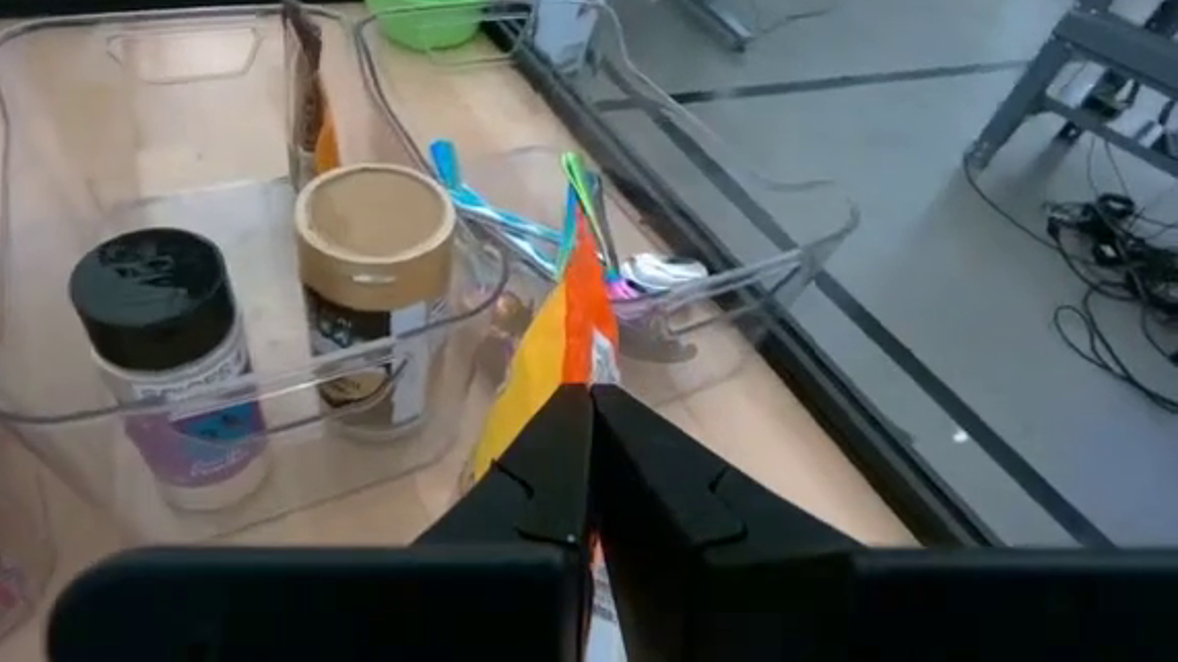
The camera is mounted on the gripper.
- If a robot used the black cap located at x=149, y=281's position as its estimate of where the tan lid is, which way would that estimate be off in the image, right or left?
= left
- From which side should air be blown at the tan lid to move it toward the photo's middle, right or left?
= left
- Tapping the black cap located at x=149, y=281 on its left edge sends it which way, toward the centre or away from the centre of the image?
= toward the centre
